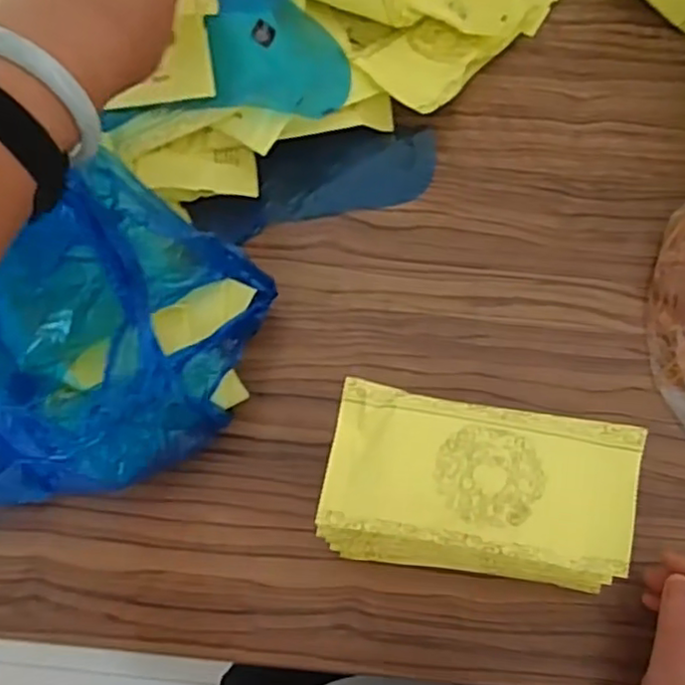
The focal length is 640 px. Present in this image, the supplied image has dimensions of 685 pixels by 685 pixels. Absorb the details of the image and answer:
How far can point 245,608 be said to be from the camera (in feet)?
1.32

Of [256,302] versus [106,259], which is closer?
[106,259]

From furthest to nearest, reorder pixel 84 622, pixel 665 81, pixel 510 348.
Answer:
pixel 665 81
pixel 510 348
pixel 84 622

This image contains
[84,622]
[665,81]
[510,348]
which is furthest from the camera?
[665,81]

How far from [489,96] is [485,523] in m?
0.38

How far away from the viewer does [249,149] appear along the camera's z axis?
1.743 feet

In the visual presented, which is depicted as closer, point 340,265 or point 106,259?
point 106,259

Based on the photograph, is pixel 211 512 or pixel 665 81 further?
pixel 665 81

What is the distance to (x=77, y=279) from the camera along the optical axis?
0.42m

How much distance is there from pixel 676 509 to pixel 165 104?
45.8cm

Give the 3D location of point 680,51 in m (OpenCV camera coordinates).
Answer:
(0.292, -0.240, 0.572)

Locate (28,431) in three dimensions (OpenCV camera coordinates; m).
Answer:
(-0.182, 0.058, 0.392)

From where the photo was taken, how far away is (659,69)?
0.57 meters

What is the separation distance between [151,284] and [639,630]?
0.39 m

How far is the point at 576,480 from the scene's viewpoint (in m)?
0.33

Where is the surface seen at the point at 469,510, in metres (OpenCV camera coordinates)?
(0.071, 0.095, 0.335)

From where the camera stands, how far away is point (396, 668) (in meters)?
0.39

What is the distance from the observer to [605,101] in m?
0.56

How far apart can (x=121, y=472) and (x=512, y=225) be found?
338 mm

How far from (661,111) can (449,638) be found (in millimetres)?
458

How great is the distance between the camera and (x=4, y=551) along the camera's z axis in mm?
426

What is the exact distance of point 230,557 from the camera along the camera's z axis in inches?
16.40

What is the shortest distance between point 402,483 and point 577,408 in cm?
17.5
